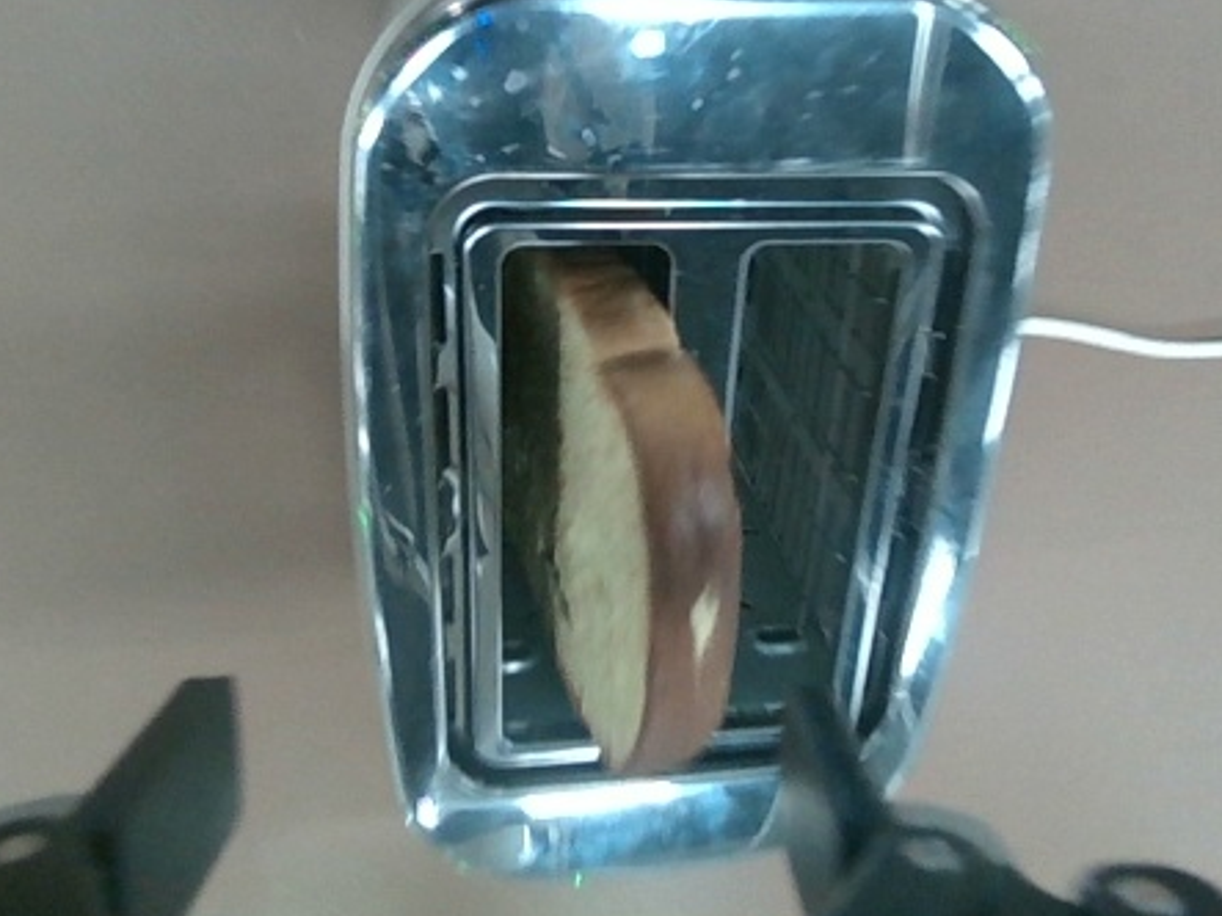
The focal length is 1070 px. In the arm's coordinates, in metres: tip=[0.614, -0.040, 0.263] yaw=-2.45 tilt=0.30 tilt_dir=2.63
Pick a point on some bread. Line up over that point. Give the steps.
Bread: at (622, 498)
Where the gripper would land: (494, 450)
Offset right in the image ≈ 0.024 m
Offset up in the image ≈ 0.007 m (as if seen from straight overhead; perspective puts the point's pixel below the landing spot)
Image right, in the arm's axes = (cos(yaw), sin(yaw)) = (cos(-2.45), sin(-2.45)) = (-0.770, -0.638)
Image up, in the arm's axes = (-sin(yaw), cos(yaw)) = (0.638, -0.770)
Move = offset right · image right + offset up · image up = 0.024 · (-0.770, -0.638) + 0.007 · (0.638, -0.770) = (-0.014, -0.021) m
New position = tip + move = (0.614, -0.040) + (-0.014, -0.021) = (0.600, -0.061) m
Distance to move = √((-0.014)² + (-0.021)²) = 0.025 m
Lined up before the move (within 0.02 m)? 0.025 ≥ 0.02, so no
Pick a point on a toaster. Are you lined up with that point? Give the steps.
Toaster: at (679, 53)
Where the gripper would land: (494, 450)
Offset right in the image ≈ 0.039 m
Offset up in the image ≈ 0.088 m
Image right, in the arm's axes = (cos(yaw), sin(yaw)) = (cos(-2.45), sin(-2.45)) = (-0.770, -0.638)
Image up, in the arm's axes = (-sin(yaw), cos(yaw)) = (0.638, -0.770)
Move = offset right · image right + offset up · image up = 0.039 · (-0.770, -0.638) + 0.088 · (0.638, -0.770) = (0.026, -0.093) m
New position = tip + move = (0.614, -0.040) + (0.026, -0.093) = (0.640, -0.133) m
Distance to move = √(0.026² + (-0.093)²) = 0.097 m
Lined up (within 0.02 m)? 0.097 ≥ 0.02, so no
